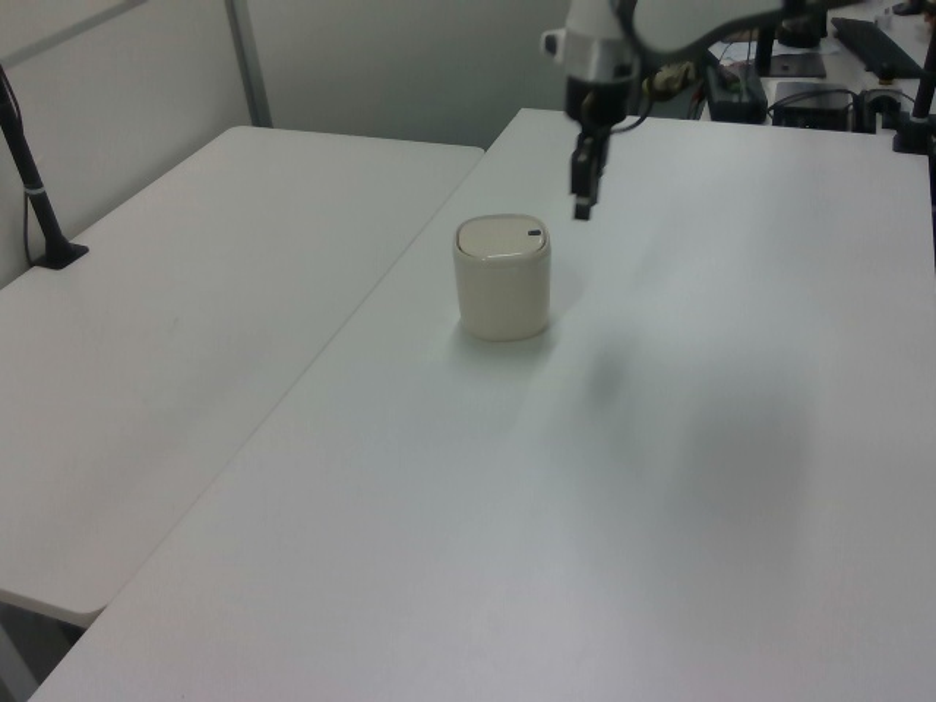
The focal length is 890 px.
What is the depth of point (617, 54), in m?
0.973
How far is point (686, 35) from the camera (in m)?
0.846
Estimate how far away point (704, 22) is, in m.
0.838
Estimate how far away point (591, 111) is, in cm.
101.9
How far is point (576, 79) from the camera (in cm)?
102.9
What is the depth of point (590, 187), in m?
1.055
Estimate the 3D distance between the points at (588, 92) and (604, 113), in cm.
3.0
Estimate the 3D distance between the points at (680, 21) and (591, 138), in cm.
21.7
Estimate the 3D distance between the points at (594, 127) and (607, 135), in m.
0.052
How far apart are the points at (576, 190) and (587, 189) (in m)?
0.015
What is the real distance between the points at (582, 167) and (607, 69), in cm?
11.2
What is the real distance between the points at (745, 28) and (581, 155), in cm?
24.5
